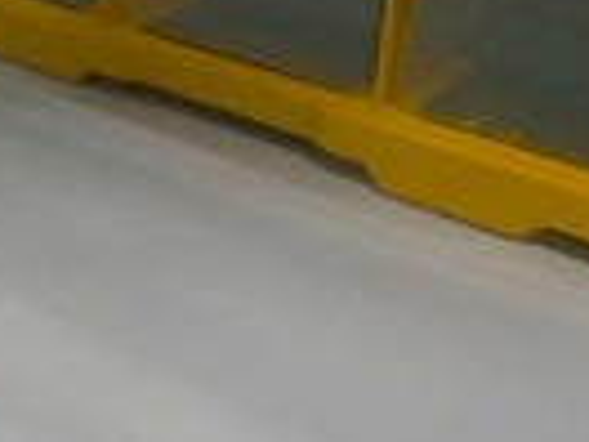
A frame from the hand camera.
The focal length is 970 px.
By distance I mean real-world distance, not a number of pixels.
How far from point <194, 287> is point <377, 439>?
Approx. 3.0 in.
I need to know if point <167, 33> is closer than 20 in to the camera.
Yes.
I'm wondering how far point <274, 100> is from point <559, 417>.
Approx. 6.2 in.
how far is point <82, 435> from point <296, 194> in real life
Approx. 5.2 in.
Give the depth of point <296, 194> relative to the camera.
Approx. 13.1 in.
Point <377, 439> or point <274, 100>, which one's closer?
Point <377, 439>.
camera to point <82, 435> distance pls
Approx. 8.9 in.
